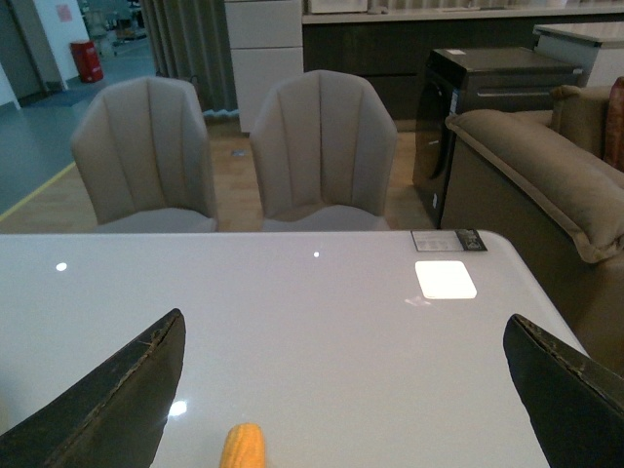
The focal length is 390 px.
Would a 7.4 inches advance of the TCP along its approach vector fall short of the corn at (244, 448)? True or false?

false

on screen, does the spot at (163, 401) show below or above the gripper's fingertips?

below

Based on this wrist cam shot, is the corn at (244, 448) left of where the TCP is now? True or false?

true

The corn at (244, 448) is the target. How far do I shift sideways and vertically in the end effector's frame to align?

left 3.0 inches; down 11.7 inches

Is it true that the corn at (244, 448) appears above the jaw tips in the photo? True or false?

false

